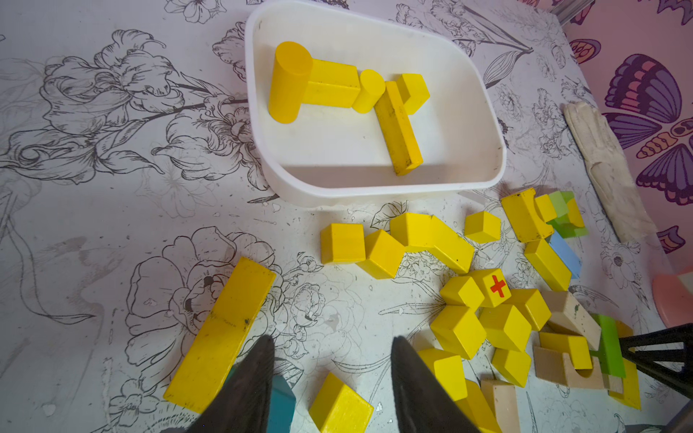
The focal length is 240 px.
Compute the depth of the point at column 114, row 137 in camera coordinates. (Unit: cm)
Approximately 18.8cm.
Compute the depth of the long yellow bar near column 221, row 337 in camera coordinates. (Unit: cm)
Approximately 16.4cm.
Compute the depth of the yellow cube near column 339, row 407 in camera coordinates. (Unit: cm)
Approximately 16.5cm.
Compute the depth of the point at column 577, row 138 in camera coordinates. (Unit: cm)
Approximately 43.2cm.
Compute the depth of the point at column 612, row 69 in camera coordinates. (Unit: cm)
Approximately 51.7cm.
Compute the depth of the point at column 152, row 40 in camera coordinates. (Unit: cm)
Approximately 21.9cm.
